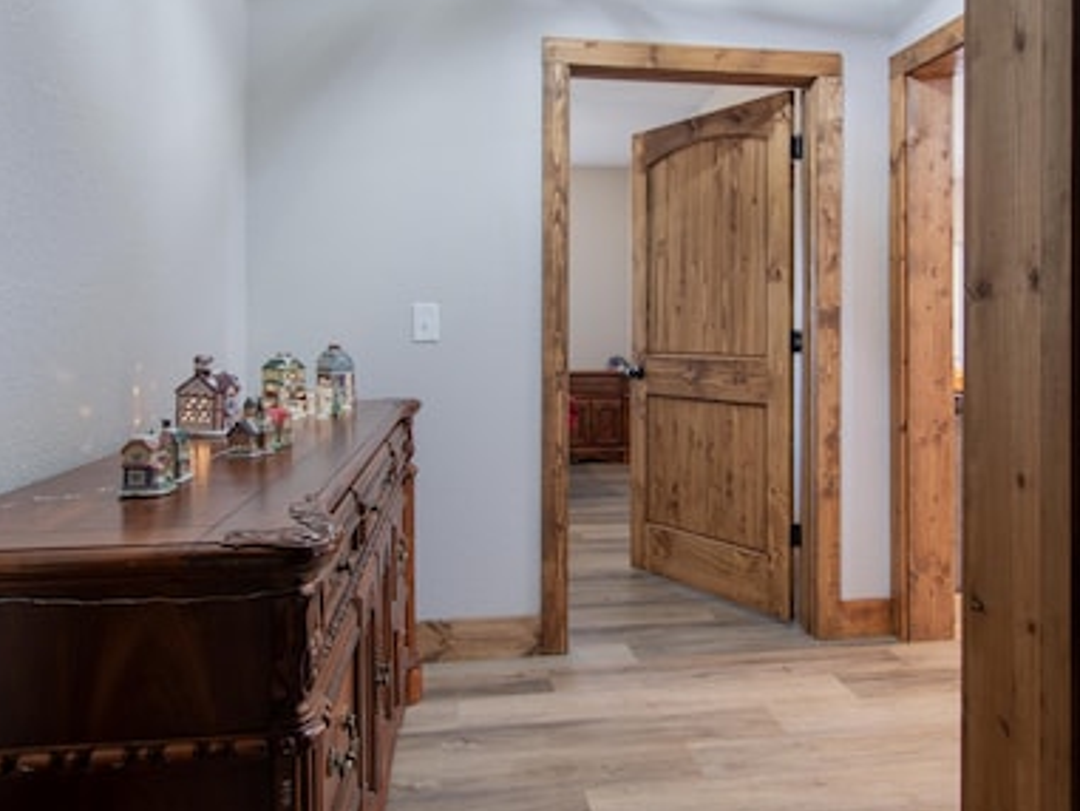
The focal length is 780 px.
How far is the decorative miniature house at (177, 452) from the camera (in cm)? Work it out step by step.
Edge pixels: (172, 421), (176, 485)
Physical span ≈ 9.4 cm
Span in pixels = √((176 − 172)² + (485 − 421)²) = 64 px
Distance = focal length × physical span ÷ span in pixels = 780 × 9.4 ÷ 64 = 114.6 cm
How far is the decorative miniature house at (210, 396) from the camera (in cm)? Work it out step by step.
Edge pixels: (205, 354), (205, 438)
Physical span ≈ 15.9 cm
Span in pixels = 438 − 354 = 84 px
Distance = focal length × physical span ÷ span in pixels = 780 × 15.9 ÷ 84 = 147.6 cm
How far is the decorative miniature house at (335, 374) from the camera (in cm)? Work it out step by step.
Edge pixels: (334, 342), (336, 416)
Physical span ≈ 19.9 cm
Span in pixels = √((336 − 334)² + (416 − 342)²) = 74 px
Distance = focal length × physical span ÷ span in pixels = 780 × 19.9 ÷ 74 = 209.8 cm
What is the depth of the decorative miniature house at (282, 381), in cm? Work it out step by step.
Edge pixels: (293, 353), (293, 416)
Physical span ≈ 14.8 cm
Span in pixels = 416 − 353 = 63 px
Distance = focal length × physical span ÷ span in pixels = 780 × 14.8 ÷ 63 = 183.2 cm
